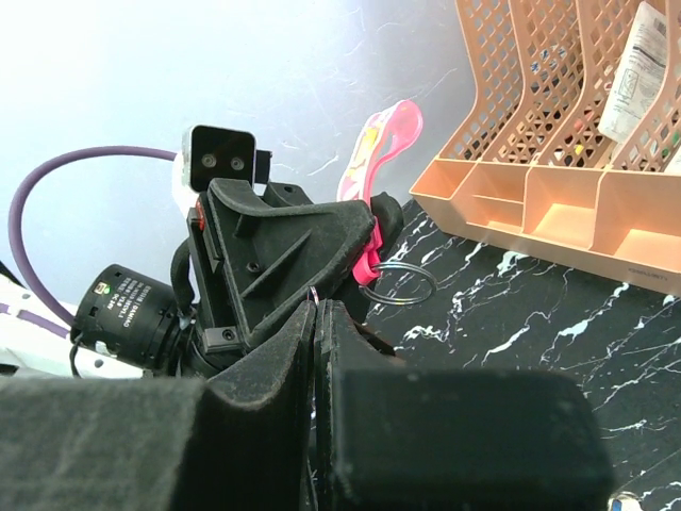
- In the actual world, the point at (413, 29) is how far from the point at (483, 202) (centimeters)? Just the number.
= 30.5
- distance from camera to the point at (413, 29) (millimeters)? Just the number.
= 628
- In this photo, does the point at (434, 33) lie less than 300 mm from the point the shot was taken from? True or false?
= false
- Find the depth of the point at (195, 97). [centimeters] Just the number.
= 60.0
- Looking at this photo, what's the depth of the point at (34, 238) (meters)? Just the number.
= 0.628
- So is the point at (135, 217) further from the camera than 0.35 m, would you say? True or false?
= true
